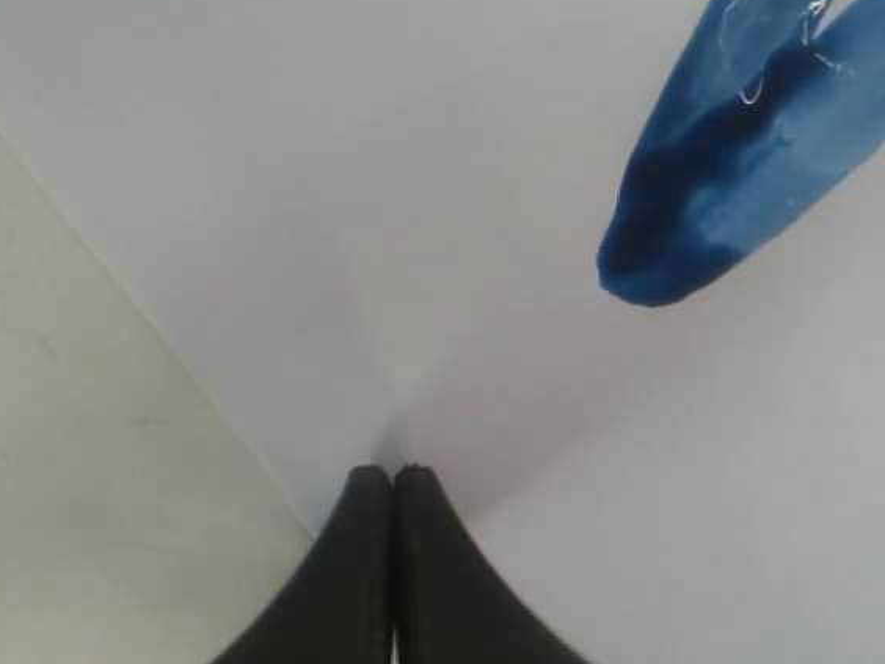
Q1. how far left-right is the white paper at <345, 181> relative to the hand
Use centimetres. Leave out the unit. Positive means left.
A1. 0.7

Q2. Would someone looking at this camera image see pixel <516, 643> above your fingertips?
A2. no

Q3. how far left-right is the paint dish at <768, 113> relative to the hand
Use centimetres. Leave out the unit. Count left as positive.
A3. -7.3

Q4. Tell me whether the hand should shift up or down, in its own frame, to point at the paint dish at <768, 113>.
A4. up

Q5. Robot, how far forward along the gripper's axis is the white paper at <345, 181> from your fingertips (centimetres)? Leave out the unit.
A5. 2.0

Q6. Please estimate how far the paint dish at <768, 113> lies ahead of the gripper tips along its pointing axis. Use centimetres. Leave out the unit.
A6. 5.3

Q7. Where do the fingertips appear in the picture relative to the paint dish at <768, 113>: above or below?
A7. below

